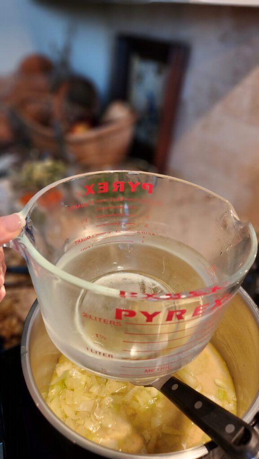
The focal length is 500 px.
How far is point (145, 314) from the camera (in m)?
0.333
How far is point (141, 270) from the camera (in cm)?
42.8
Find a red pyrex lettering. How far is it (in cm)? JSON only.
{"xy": [176, 312], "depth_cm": 33.3}
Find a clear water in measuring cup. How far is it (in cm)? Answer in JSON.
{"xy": [131, 277], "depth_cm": 41.8}
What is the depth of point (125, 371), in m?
0.358
